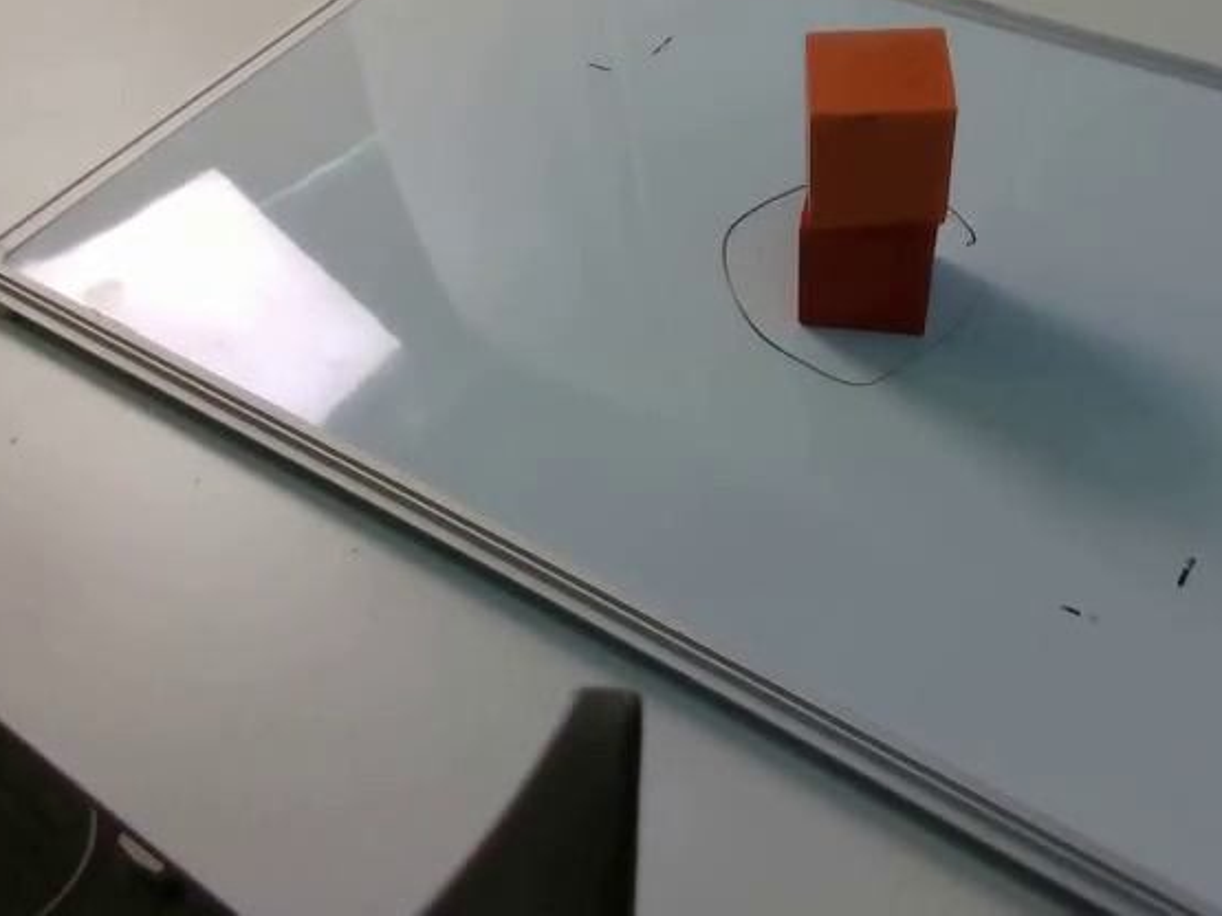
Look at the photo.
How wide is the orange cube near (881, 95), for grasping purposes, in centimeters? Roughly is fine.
roughly 5 cm
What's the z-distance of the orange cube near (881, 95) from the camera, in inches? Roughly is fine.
roughly 18 in
